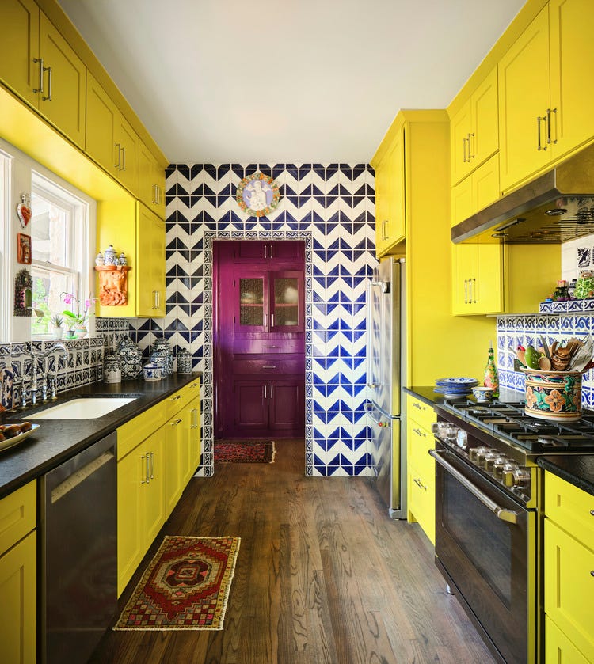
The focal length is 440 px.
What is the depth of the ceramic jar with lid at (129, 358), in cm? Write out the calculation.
Edge pixels: (127, 336), (133, 380)
True size ~ 33.5 cm
Size in the image = sqrt((133 - 127)**2 + (380 - 336)**2) = 44 px
Distance = focal length * true size / size in the image = 440 * 33.5 / 44 = 335.0 cm
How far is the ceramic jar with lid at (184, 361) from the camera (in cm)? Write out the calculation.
Edge pixels: (184, 348), (184, 374)
True size ~ 21.7 cm
Size in the image = 374 - 348 = 26 px
Distance = focal length * true size / size in the image = 440 * 21.7 / 26 = 367.2 cm
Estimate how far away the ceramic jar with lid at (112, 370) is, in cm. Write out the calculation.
Edge pixels: (114, 353), (114, 383)
True size ~ 21.8 cm
Size in the image = 383 - 353 = 30 px
Distance = focal length * true size / size in the image = 440 * 21.8 / 30 = 319.7 cm
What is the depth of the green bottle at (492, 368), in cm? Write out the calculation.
Edge pixels: (493, 347), (493, 396)
True size ~ 25.9 cm
Size in the image = 396 - 347 = 49 px
Distance = focal length * true size / size in the image = 440 * 25.9 / 49 = 232.6 cm
